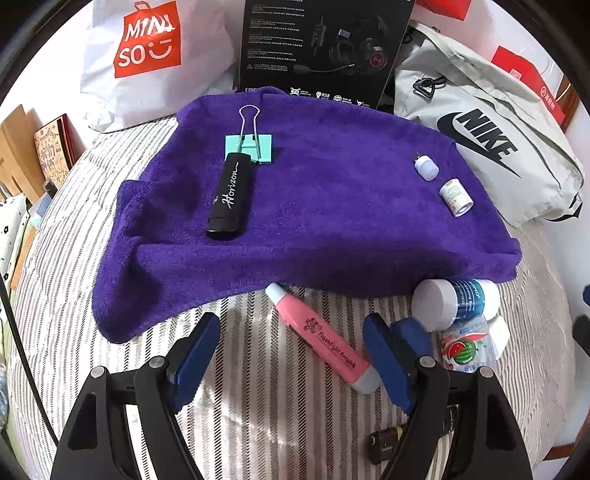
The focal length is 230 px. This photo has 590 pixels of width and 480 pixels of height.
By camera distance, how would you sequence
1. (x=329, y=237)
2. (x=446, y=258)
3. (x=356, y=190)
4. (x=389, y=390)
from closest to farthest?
(x=389, y=390) → (x=446, y=258) → (x=329, y=237) → (x=356, y=190)

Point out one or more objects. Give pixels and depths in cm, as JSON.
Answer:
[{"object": "purple towel", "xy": [332, 206], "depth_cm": 17.4}, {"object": "blue-and-white bottle", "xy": [457, 303], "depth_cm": 11.3}, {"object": "pink flashlight pen", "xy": [321, 336], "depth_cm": 11.9}, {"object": "teal binder clip", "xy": [251, 147], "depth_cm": 18.1}, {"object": "watermelon packet", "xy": [465, 347], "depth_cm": 10.8}]

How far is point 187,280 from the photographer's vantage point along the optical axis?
0.117 m

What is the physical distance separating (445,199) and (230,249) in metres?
0.221

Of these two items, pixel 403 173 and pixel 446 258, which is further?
pixel 403 173

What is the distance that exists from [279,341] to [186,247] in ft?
0.242

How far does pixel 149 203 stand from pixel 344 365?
0.151 metres

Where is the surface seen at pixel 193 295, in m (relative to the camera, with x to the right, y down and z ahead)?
(-0.060, 0.024, 0.127)

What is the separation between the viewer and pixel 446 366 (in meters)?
0.119

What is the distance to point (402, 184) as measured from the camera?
0.205 meters

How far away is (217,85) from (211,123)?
0.103 meters

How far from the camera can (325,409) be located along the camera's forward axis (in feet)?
0.354

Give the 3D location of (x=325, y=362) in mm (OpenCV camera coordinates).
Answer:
(20, 62, 122)

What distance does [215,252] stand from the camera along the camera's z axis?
10.7 cm

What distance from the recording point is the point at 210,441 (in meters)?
0.090

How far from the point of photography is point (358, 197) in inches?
7.23

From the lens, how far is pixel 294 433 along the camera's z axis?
0.099 m

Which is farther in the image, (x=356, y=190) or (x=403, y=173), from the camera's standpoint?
(x=403, y=173)
